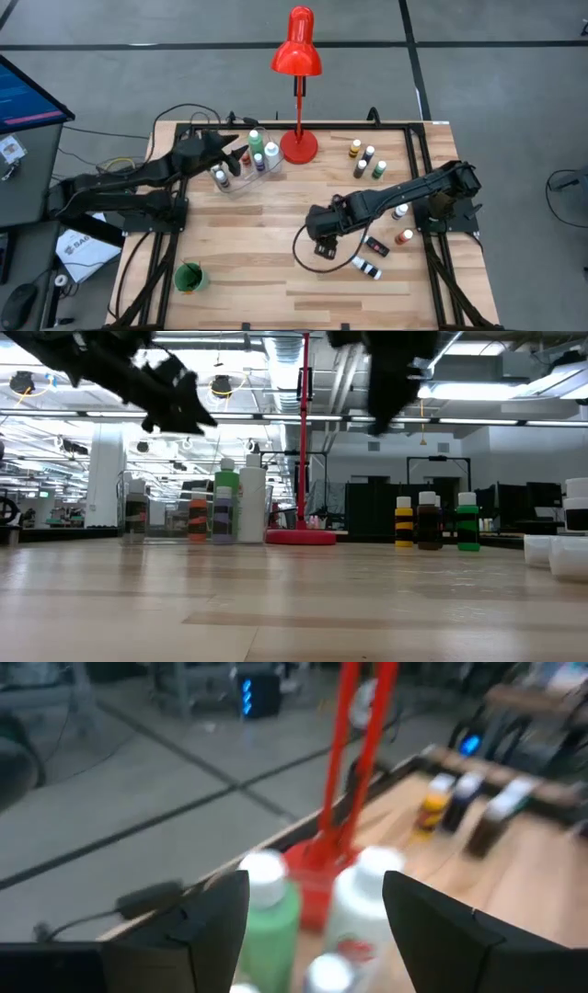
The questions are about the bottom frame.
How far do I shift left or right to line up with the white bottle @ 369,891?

It's 3.7 centimetres right.

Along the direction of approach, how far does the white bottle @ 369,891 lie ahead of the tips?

About 7.0 centimetres along the axis.

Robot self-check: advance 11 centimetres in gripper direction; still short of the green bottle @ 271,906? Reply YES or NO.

NO

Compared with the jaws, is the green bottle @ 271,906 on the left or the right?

left

